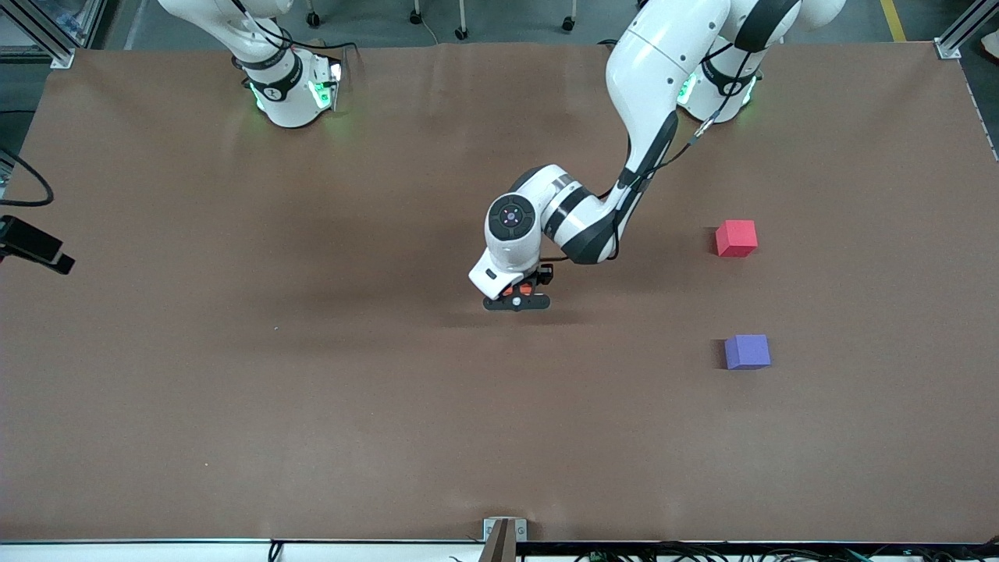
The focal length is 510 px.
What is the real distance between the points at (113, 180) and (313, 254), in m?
0.548
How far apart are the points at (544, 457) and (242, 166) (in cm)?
98.2
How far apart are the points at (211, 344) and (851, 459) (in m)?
1.321
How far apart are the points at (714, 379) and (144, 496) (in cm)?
114.7
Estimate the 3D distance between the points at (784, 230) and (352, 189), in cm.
100.9
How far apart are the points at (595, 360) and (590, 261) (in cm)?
34.8
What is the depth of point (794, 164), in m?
1.233
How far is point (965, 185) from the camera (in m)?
1.203
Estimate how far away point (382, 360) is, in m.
1.085
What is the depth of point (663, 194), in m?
1.204
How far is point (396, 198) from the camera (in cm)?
122.1
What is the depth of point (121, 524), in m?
0.978
